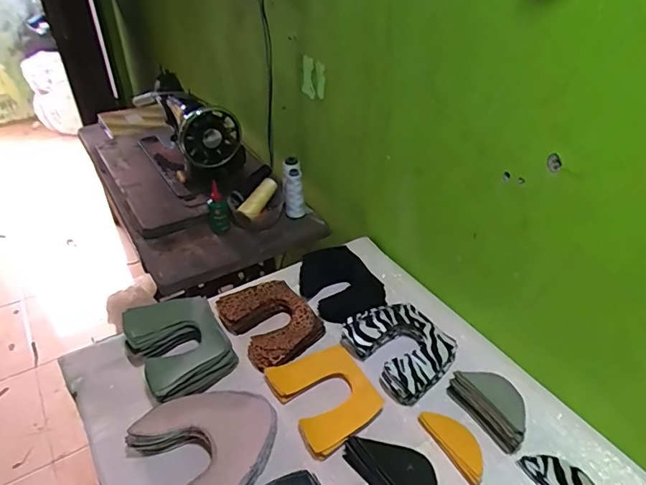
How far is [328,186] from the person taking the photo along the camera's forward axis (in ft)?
3.789

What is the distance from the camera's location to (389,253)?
3.371 feet

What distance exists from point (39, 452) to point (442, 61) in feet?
5.446

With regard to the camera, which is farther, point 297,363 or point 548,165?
point 297,363

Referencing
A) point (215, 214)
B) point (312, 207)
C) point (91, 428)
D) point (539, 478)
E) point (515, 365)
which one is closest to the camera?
point (539, 478)

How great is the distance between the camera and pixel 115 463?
657 mm

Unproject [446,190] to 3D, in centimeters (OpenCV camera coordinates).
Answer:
(20.8, -8.7, 80.4)

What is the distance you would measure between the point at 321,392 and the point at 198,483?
0.222 m

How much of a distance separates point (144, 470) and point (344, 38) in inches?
31.03

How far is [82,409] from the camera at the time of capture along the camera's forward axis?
73.3 centimetres

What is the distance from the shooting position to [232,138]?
1.127 m

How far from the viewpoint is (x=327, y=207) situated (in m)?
1.154

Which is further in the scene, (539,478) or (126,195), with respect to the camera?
(126,195)

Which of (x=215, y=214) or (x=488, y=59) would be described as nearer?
(x=488, y=59)

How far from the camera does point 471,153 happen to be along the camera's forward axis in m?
0.726

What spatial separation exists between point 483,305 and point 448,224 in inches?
5.83

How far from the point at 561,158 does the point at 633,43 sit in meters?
0.147

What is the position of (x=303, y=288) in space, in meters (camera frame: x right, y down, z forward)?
(-0.036, 0.088, 0.912)

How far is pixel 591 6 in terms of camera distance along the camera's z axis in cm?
50.9

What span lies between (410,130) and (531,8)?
0.286 meters

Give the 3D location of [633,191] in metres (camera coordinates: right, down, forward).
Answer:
(0.349, -0.057, 0.540)

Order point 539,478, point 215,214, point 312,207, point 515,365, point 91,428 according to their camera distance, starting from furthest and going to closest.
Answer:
point 312,207
point 215,214
point 515,365
point 91,428
point 539,478

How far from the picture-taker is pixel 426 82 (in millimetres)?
745
